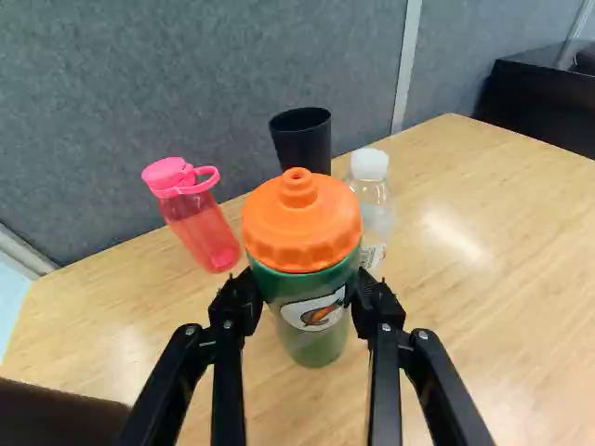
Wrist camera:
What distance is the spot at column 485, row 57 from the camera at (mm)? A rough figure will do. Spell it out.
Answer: six hundred five millimetres
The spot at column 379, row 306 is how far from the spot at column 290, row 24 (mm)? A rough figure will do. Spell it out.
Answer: four hundred sixty-six millimetres
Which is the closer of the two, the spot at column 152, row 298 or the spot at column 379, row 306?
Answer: the spot at column 379, row 306
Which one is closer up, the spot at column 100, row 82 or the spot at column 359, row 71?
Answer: the spot at column 100, row 82
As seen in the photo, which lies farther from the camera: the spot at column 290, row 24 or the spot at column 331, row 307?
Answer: the spot at column 290, row 24
